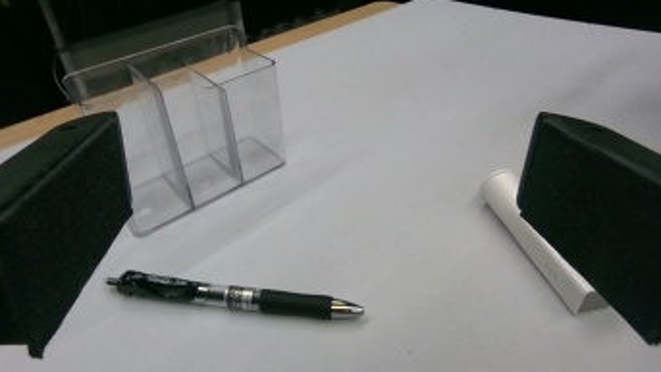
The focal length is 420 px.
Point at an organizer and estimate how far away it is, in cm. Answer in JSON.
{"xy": [187, 91], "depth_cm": 26.3}
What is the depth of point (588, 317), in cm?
20.6
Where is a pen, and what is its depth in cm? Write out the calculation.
Location: (268, 301)
Edge pixels: (107, 280), (363, 313)
Size in the image = sqrt((363 - 107)^2 + (313 - 280)^2) = 258 px
True size ≈ 14.9 cm
Depth = focal length * true size / size in the image = 420 * 14.9 / 258 = 24.3 cm
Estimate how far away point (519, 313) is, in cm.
21.2
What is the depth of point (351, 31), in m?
0.598
